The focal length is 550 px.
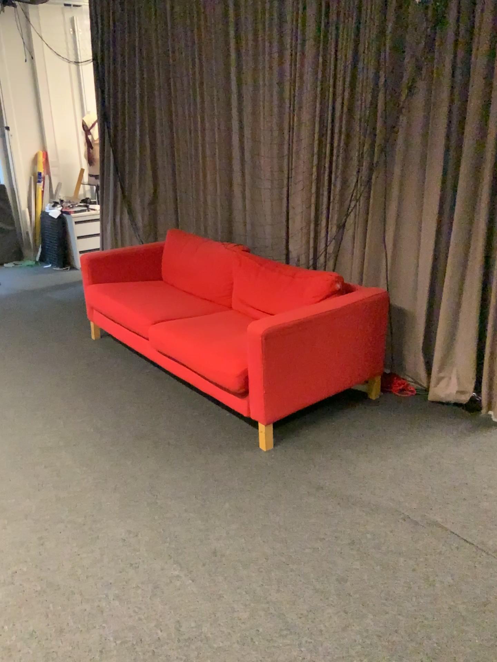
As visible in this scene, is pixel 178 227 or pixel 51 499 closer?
pixel 51 499

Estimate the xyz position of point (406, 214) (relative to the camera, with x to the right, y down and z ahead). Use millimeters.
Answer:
(868, -596, 3010)

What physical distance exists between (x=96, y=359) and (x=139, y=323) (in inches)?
24.5

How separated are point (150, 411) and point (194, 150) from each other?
231cm

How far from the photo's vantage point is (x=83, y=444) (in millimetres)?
2738

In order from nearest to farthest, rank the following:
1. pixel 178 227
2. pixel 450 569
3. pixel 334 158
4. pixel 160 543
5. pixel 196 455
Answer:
pixel 450 569 < pixel 160 543 < pixel 196 455 < pixel 334 158 < pixel 178 227

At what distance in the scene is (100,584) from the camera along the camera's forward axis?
1896 mm

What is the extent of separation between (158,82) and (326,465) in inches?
139

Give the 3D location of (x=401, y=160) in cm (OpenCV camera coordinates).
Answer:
(82, -88, 295)

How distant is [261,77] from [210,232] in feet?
4.19

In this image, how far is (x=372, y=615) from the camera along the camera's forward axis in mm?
1757

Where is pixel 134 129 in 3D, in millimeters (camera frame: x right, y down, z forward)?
(-993, -1713, 4852)

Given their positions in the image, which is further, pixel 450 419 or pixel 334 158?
pixel 334 158

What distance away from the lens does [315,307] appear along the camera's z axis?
8.69 ft

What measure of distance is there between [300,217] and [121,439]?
5.78ft

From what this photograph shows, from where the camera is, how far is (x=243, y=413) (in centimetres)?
269

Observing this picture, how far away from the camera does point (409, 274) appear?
10.1 ft

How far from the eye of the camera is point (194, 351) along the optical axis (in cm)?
289

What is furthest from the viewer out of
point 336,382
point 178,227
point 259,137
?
point 178,227

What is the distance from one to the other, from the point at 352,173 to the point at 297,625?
2.35 metres

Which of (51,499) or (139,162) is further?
(139,162)

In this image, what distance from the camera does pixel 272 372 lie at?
8.45ft

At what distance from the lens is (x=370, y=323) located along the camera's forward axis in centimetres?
293
